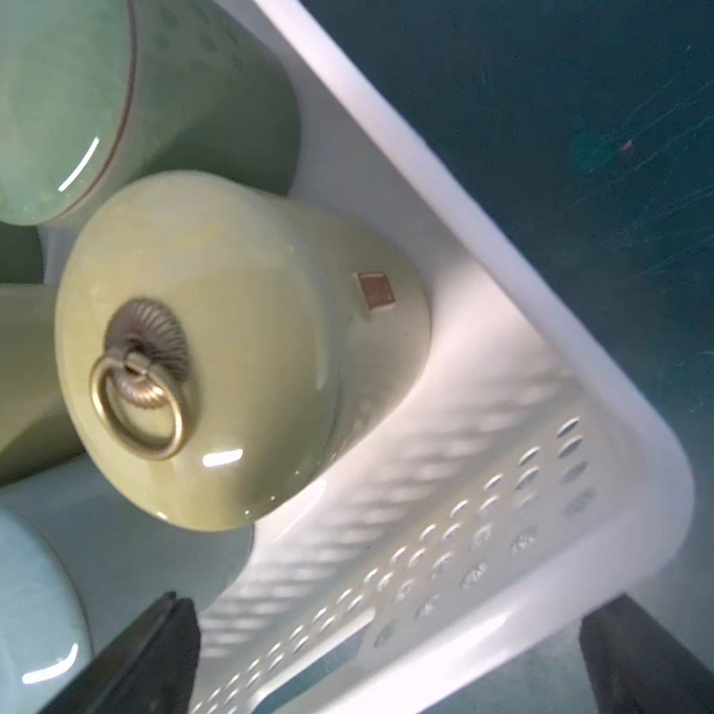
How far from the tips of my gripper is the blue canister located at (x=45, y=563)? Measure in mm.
110
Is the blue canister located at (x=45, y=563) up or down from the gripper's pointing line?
down
